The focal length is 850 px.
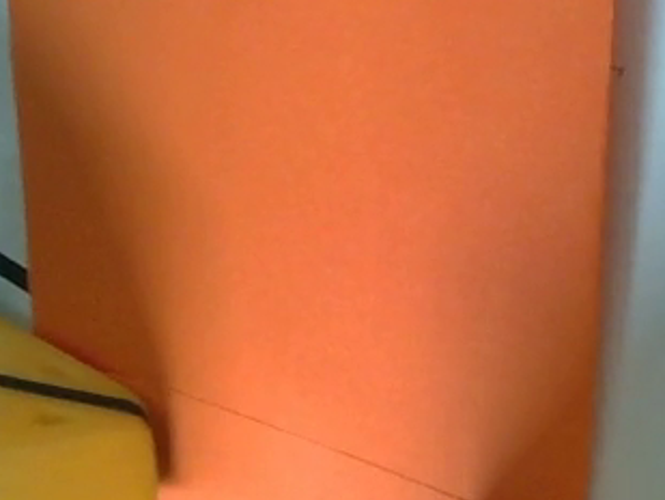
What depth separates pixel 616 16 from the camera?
77 millimetres

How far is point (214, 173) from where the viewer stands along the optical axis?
0.371ft

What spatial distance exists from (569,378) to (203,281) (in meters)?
0.053

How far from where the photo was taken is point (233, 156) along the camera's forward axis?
111 mm

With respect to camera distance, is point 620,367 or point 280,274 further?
point 280,274

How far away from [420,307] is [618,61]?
0.035 metres

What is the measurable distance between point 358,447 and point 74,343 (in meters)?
0.055

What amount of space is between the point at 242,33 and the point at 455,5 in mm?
30

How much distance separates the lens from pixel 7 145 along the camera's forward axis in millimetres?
140

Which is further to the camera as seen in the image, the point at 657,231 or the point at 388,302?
the point at 388,302

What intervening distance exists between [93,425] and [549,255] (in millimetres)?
67

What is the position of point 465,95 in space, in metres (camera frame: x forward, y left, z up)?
(0.088, -0.014, 0.016)

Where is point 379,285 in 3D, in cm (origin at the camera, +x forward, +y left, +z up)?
(10.0, -0.6, -0.4)

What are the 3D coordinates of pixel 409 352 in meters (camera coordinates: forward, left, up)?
(0.098, -0.009, -0.012)

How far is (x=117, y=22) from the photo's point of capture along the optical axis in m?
0.119

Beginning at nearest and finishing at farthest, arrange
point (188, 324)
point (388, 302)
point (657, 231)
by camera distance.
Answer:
point (657, 231) → point (388, 302) → point (188, 324)

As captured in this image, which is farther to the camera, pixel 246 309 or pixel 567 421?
pixel 246 309

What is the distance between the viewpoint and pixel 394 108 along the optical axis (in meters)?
0.094

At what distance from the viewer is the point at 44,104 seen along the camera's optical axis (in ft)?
0.433

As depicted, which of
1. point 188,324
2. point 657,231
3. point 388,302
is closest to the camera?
point 657,231

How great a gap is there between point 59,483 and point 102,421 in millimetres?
10

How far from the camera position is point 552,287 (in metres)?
0.086

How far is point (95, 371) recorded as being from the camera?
0.133m
